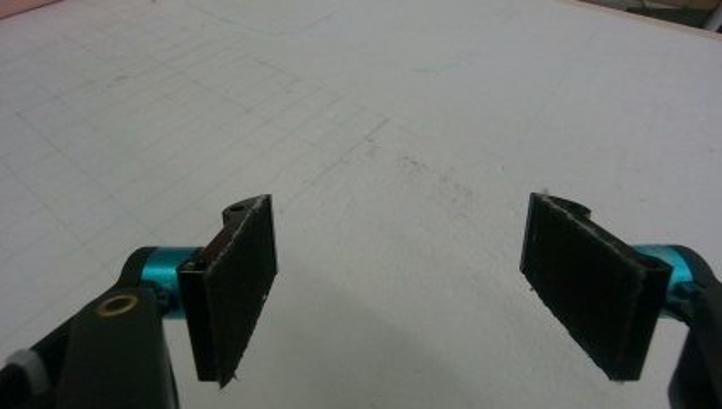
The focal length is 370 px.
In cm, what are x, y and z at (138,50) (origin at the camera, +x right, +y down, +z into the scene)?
(-17.9, -12.4, 29.7)

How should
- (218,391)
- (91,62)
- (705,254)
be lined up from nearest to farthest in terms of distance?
1. (218,391)
2. (705,254)
3. (91,62)

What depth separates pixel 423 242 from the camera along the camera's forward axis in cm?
17.5

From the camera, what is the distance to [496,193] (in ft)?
0.64

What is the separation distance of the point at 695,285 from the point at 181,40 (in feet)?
1.17

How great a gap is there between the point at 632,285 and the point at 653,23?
0.38 meters

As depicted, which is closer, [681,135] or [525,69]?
[681,135]

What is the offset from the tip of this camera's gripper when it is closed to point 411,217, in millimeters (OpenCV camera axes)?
(16, 0, 72)

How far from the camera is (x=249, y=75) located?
272 millimetres

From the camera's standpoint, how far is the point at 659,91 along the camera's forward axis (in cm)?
25.9

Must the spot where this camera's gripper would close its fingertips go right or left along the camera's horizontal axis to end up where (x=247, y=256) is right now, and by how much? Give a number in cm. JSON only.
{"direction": "left", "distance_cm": 3.6}

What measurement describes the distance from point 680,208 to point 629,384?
107mm

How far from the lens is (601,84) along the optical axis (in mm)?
265

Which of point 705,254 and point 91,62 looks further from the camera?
point 91,62

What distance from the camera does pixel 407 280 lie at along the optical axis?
0.531 feet

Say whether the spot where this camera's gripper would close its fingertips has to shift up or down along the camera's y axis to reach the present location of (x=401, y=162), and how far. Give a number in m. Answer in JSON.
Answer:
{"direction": "up", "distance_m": 0.030}

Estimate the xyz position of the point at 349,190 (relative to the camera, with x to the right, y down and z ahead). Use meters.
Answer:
(-0.006, -0.007, 0.197)

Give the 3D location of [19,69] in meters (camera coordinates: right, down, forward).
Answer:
(-0.256, -0.102, 0.277)

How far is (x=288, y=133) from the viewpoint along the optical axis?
22.8 centimetres

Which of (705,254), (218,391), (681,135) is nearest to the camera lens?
(218,391)

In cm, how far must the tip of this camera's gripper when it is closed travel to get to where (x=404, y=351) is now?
5.8

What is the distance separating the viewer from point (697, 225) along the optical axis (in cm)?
18.2

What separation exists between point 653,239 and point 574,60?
0.17 metres

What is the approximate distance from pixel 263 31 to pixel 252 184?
0.18m

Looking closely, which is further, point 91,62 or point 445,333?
point 91,62

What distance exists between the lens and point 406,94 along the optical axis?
0.837 ft

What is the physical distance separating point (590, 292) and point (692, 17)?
2287 millimetres
